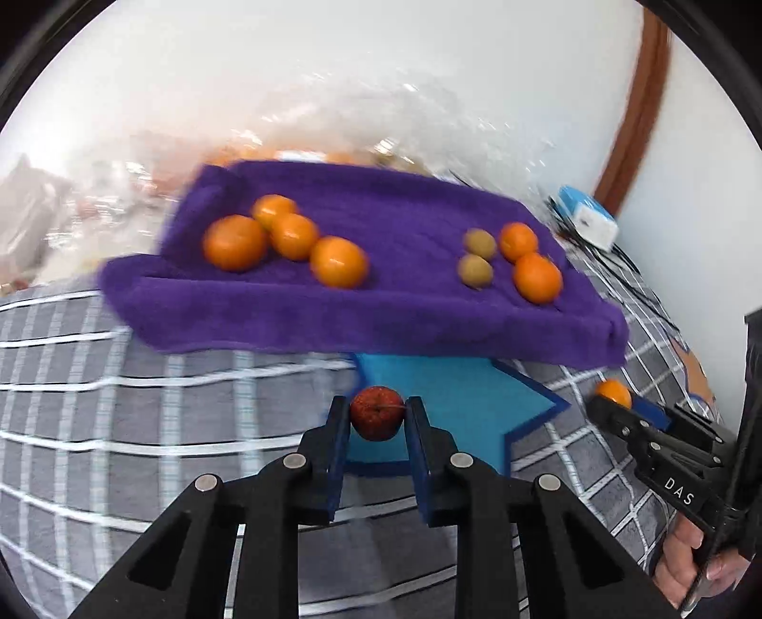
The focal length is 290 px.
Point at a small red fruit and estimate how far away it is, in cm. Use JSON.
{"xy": [375, 412], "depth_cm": 11.1}
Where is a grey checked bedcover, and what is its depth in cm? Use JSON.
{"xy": [142, 419], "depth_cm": 10.8}
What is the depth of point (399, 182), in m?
0.283
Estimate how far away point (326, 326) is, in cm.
14.5
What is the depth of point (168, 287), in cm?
11.9
